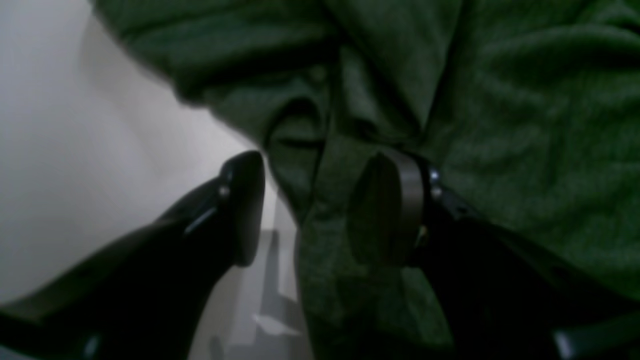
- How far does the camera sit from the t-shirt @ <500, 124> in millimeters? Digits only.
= 123
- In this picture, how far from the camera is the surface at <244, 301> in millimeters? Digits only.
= 124
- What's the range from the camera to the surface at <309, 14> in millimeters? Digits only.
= 122
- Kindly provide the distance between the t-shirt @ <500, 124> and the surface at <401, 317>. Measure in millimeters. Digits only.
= 98
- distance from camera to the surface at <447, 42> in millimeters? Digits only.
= 122
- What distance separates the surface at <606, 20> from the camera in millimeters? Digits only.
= 119
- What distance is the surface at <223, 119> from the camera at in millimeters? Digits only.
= 129
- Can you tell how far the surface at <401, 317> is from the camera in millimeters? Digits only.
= 120
